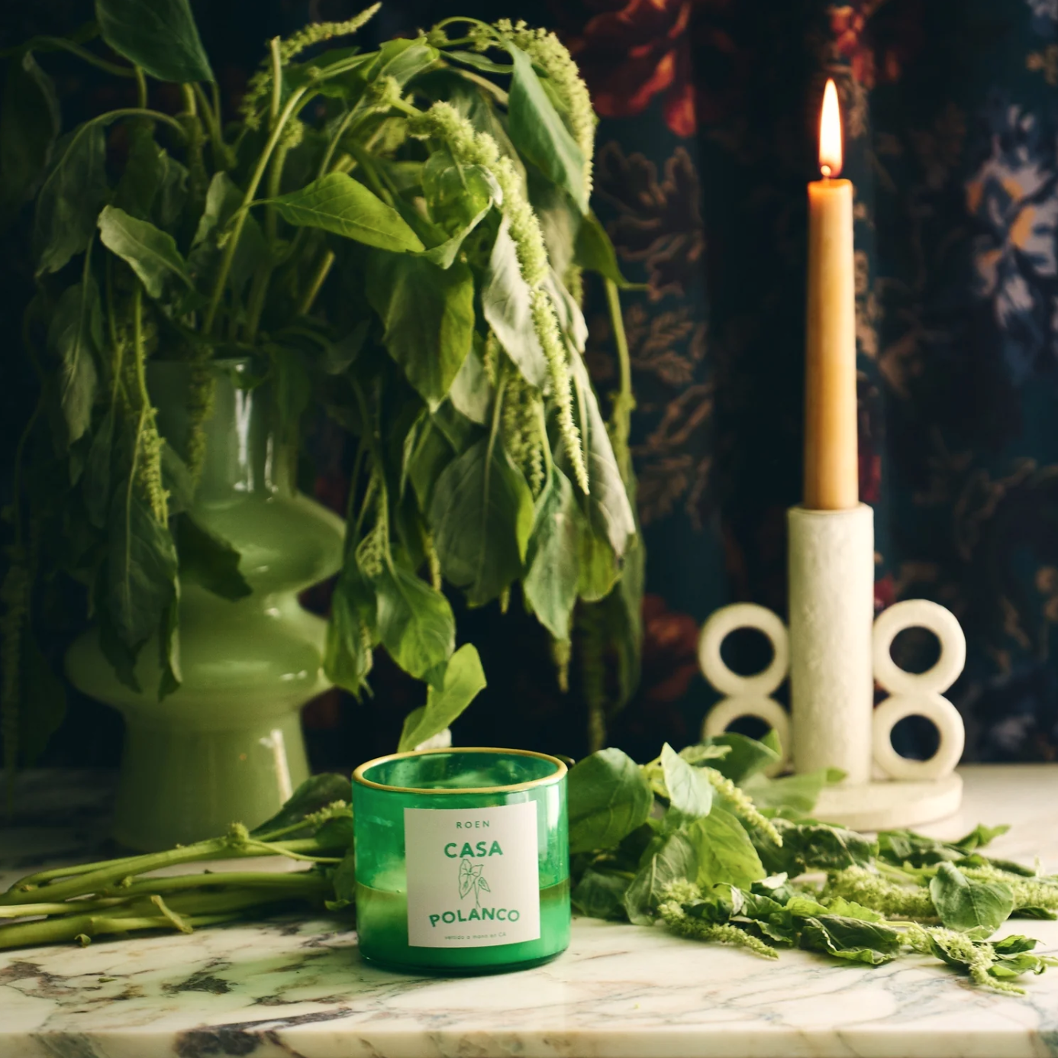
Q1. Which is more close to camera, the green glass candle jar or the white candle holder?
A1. The green glass candle jar

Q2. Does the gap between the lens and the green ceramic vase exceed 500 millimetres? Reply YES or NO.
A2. YES

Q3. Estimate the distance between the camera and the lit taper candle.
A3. Approximately 989 millimetres

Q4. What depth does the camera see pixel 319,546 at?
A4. Approximately 974 millimetres

